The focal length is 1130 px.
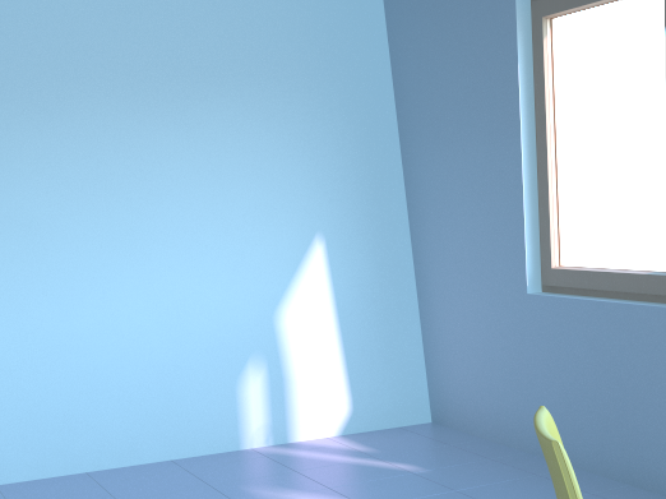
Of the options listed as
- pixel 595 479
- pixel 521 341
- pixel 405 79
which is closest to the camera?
pixel 595 479

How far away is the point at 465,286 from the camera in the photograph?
5340mm

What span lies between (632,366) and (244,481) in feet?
5.51

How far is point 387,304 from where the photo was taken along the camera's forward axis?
18.7 feet

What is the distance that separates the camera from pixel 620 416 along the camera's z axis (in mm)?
4334

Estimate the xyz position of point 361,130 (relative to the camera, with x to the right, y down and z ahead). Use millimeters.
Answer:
(147, -596, 5756)

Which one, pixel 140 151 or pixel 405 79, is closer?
pixel 140 151

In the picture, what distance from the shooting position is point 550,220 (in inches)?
188

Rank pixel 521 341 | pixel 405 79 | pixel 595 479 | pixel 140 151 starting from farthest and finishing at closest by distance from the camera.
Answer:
pixel 405 79, pixel 140 151, pixel 521 341, pixel 595 479

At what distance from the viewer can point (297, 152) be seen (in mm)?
5602

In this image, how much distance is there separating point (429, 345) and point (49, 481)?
1958mm

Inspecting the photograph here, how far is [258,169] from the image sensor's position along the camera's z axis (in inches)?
217

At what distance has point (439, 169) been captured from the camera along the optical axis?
18.0 ft

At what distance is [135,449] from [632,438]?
7.39 ft

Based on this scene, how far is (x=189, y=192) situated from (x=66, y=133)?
2.00ft

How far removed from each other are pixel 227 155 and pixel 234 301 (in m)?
0.70

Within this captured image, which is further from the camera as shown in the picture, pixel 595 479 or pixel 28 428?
pixel 28 428

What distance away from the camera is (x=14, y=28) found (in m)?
5.12

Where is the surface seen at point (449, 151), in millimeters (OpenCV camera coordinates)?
(555, -464, 5386)

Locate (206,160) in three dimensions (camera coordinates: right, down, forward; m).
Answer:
(-0.60, -0.42, 5.40)

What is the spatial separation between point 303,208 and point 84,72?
1.20 meters

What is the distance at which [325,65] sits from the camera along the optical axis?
5.72m

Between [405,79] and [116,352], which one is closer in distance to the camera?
[116,352]
